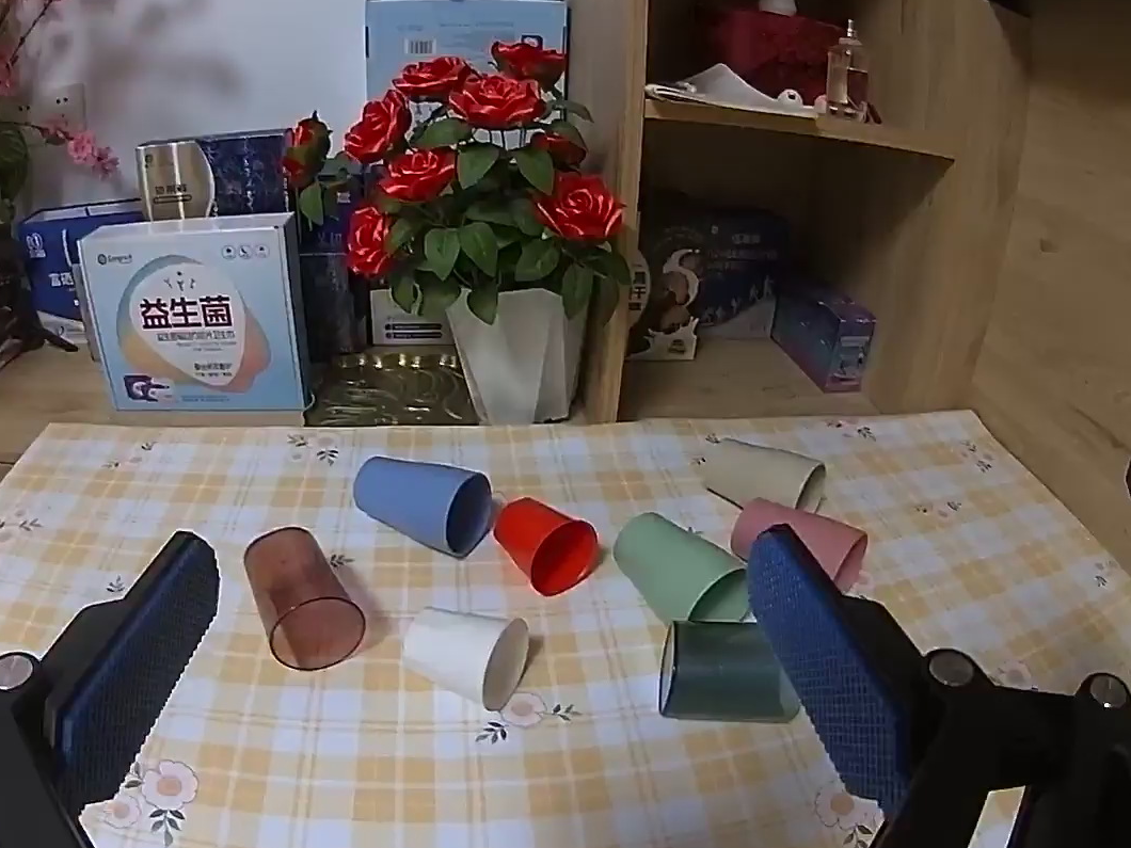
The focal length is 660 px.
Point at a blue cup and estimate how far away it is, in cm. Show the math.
Position in the image: (439, 504)
Endpoints: (411, 537), (435, 463)
Size in the image = √((435 − 411)² + (537 − 463)²) = 78 px
True size ≈ 6.4 cm
Distance from the camera = focal length × true size / size in the image = 660 × 6.4 / 78 = 54.2 cm
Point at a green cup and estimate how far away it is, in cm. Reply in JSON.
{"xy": [682, 571], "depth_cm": 42.8}
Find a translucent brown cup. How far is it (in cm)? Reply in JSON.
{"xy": [308, 614], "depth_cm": 39.4}
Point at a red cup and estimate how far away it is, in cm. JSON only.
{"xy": [545, 542], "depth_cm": 46.9}
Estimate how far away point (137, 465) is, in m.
0.63
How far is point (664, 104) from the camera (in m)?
0.57
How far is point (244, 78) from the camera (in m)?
0.89
